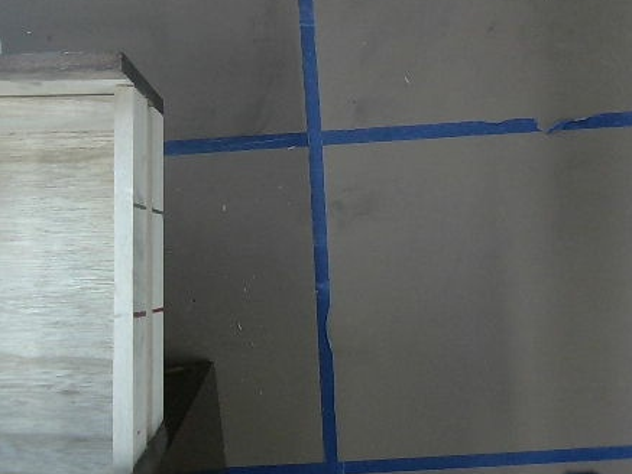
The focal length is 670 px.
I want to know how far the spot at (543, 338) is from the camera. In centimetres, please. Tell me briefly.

The depth is 47.9 centimetres.

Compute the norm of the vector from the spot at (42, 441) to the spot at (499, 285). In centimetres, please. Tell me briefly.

Close to 31.0 centimetres.

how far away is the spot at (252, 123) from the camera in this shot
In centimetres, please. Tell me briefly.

Around 46.4 centimetres.

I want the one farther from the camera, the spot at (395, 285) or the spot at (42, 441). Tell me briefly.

Farther: the spot at (395, 285)

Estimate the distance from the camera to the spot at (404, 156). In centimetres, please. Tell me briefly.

Estimated at 46.6 centimetres.

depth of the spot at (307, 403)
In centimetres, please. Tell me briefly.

Somewhere near 48.2 centimetres.

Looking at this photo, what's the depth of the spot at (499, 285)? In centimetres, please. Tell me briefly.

Somewhere near 47.5 centimetres.

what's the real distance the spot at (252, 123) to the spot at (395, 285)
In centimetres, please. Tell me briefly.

It comes to 15.1 centimetres.

